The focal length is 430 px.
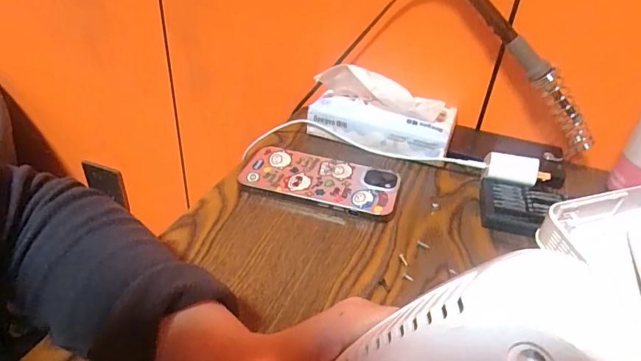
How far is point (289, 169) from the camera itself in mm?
418

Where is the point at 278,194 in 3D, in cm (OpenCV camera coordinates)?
(-3.9, 1.2, 39.2)

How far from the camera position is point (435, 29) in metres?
0.483

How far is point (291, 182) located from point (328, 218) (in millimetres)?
51

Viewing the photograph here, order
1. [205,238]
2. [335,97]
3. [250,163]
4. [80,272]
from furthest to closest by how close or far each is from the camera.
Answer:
[335,97], [250,163], [205,238], [80,272]

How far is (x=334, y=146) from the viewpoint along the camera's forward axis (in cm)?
48.0

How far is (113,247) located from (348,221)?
0.620ft

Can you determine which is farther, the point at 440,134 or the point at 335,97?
the point at 335,97

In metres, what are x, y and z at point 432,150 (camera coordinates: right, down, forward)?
(0.113, -0.030, 0.435)

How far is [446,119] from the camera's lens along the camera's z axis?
45.9 cm

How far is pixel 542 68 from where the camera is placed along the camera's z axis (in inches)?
15.81

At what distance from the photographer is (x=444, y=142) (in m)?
0.432

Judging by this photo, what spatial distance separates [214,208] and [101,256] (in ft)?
0.462

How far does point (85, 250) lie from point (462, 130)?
0.405 m

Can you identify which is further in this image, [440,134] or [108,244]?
[440,134]

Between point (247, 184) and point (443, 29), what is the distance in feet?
0.918

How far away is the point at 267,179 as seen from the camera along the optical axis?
1.314ft

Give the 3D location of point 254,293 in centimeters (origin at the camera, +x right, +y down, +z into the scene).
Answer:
(-4.7, 8.0, 30.5)

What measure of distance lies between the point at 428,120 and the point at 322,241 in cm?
17.9

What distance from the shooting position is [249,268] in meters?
0.321

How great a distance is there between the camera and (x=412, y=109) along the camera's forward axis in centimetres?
43.5

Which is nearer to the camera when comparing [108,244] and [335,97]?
[108,244]

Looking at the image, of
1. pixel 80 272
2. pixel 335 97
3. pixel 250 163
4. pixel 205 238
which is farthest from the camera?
pixel 335 97
